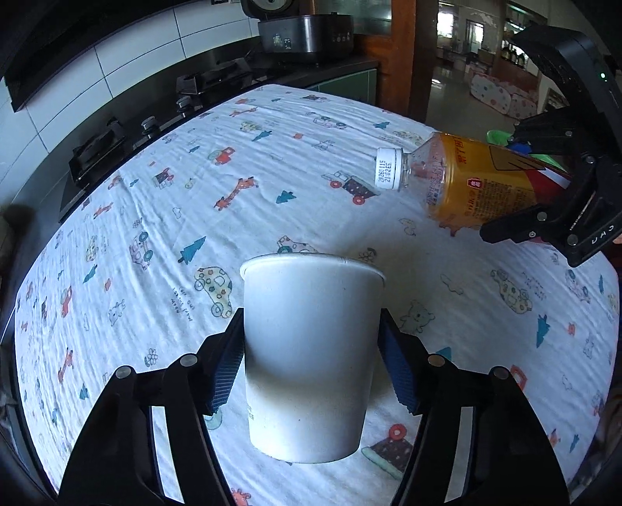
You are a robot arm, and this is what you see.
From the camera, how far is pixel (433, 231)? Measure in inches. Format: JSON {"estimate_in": 7.2}
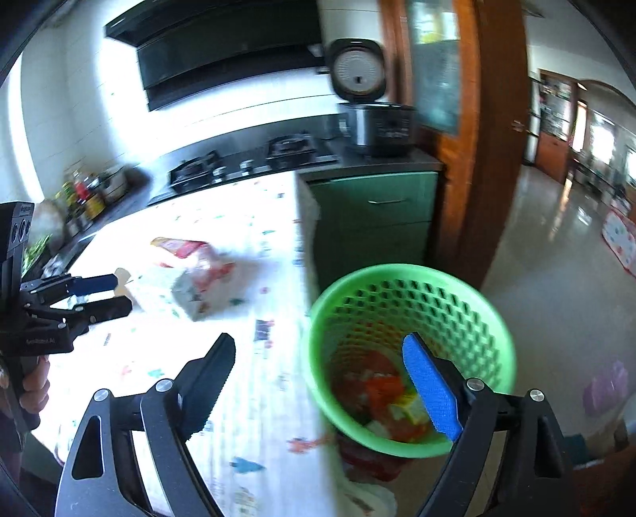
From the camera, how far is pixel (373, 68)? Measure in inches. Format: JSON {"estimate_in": 29.4}
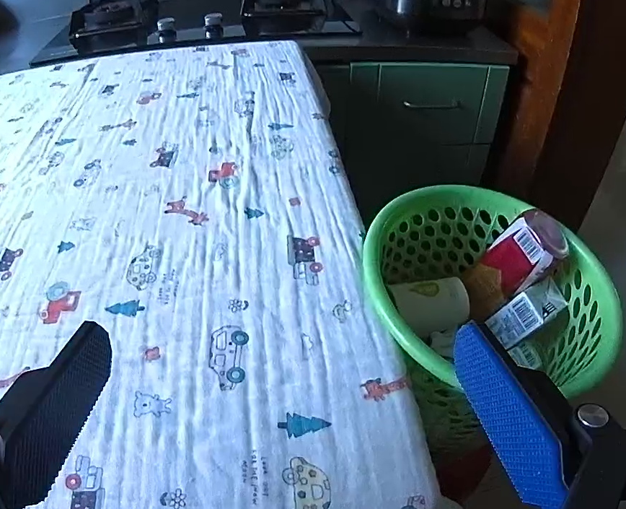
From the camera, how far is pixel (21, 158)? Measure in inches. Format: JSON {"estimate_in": 18.9}
